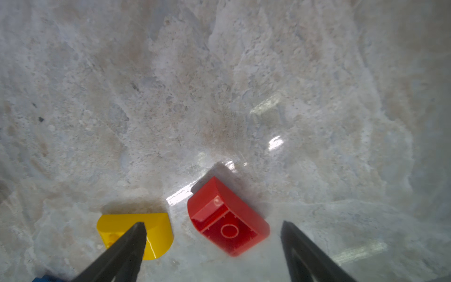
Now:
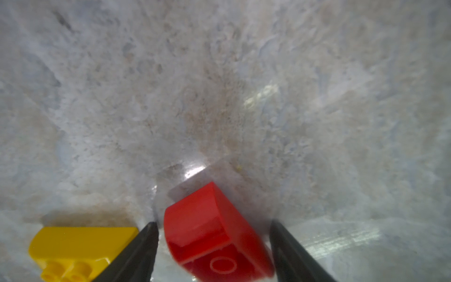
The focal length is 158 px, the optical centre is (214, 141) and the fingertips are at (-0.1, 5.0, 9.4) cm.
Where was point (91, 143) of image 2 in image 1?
[142, 153]
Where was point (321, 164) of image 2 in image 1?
[290, 161]
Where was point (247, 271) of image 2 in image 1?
[246, 233]
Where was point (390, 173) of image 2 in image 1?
[338, 165]
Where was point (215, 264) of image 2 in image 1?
[224, 231]
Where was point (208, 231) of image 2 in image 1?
[215, 207]
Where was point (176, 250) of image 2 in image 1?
[197, 223]
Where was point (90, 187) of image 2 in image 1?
[138, 183]
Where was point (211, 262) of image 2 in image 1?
[221, 229]
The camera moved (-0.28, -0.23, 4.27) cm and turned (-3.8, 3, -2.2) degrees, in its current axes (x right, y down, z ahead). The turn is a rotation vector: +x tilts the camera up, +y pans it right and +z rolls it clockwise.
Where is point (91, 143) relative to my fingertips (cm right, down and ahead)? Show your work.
Match in image 1: (142, 153)
Lens distortion: small
With the camera's turn undone = (142, 153) rotated by (3.8, -3, 2.2) degrees = (132, 140)
Shift in x = 132 − 91 = 41 px
Pixels from centre = 132 − 214 = -82 px
Depth = (focal length × move right − pixels from centre × move ahead) / shift = (158 × (-0.28) − (-82) × 4.27) / 41 = (-44.24 − (-350.14)) / 41 = 305.9 / 41 = 7.5 cm
Right of the camera = (x − centre x) × depth / focal length = (91 − 214) × 7.5 / 158 = -5.8 cm
Down from the camera = (y − centre y) × depth / focal length = (143 − 141) × 7.5 / 158 = 0.1 cm
From the fingertips = (right, down, depth) − fingertips = (-5.8, 0.1, 7.5) − (-0.1, 5.0, 9.4) = (-5.7, -4.9, -1.9) cm
Is that point where the fingertips would close? no
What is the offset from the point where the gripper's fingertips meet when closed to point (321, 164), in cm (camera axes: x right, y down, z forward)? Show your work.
Match in image 1: (290, 161)
Lens distortion: small
With the camera's turn undone = (290, 161) rotated by (3.8, -3, 2.2) degrees = (279, 153)
Shift in x = 279 − 321 = -42 px
Pixels from centre = 279 − 214 = 65 px
Depth = (focal length × move right − pixels from centre × move ahead) / shift = (158 × (-0.28) − 65 × 4.27) / (-42) = (-44.24 − 277.55) / (-42) = -321.79 / (-42) = 7.7 cm
Right of the camera = (x − centre x) × depth / focal length = (321 − 214) × 7.7 / 158 = 5.2 cm
Down from the camera = (y − centre y) × depth / focal length = (164 − 141) × 7.7 / 158 = 1.1 cm
From the fingertips = (right, down, depth) − fingertips = (5.2, 1.1, 7.7) − (-0.1, 5.0, 9.4) = (5.3, -3.9, -1.7) cm
Is that point where the fingertips would close? no
